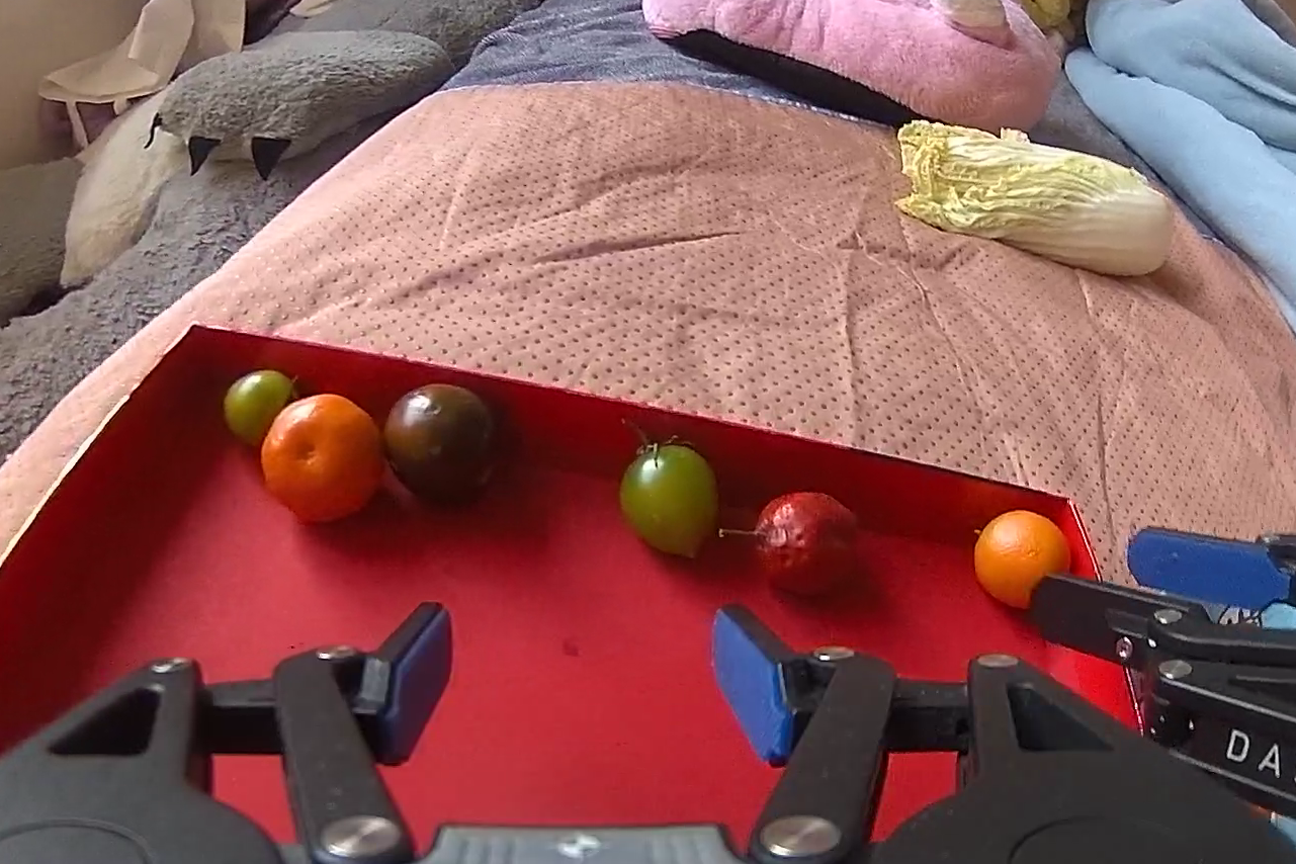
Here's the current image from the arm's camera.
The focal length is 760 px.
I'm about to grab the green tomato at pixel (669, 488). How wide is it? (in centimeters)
3.0 cm.
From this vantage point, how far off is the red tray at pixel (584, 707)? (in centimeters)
20.1 cm.
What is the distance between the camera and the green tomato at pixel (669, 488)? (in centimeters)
22.9 cm.
